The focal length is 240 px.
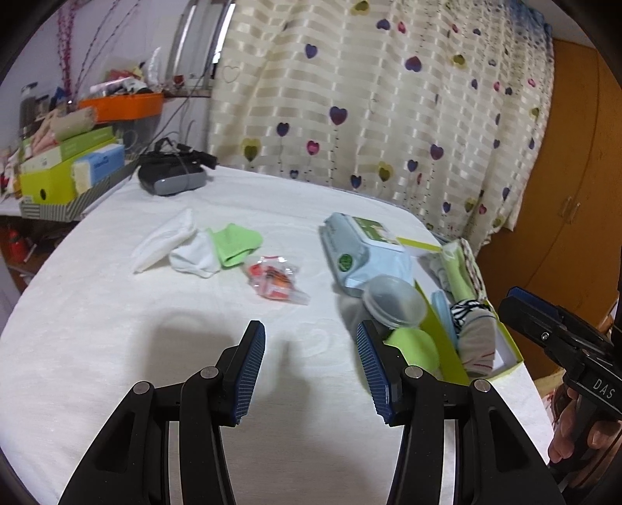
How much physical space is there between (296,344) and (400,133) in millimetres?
774

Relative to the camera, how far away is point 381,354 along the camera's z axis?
0.087 m

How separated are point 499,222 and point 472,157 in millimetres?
332

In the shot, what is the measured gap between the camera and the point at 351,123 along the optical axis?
2.157 feet

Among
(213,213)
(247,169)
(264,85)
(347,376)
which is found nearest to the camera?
(347,376)

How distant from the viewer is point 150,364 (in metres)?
0.160

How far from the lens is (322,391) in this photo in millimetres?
191

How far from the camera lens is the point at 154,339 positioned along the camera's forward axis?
0.181 meters

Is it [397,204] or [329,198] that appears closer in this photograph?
[329,198]

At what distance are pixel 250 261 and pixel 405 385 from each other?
0.259 m

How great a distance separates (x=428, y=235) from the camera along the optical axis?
55.6 cm

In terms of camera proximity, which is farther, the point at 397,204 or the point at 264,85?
the point at 397,204

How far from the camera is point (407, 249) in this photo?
416 millimetres

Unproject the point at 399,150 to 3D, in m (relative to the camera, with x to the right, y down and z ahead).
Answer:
(0.309, -0.398, 0.729)

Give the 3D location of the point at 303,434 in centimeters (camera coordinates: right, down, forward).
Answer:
(-0.6, 13.5, 15.5)

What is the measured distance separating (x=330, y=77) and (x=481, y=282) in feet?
2.288

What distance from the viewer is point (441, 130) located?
71.8 cm
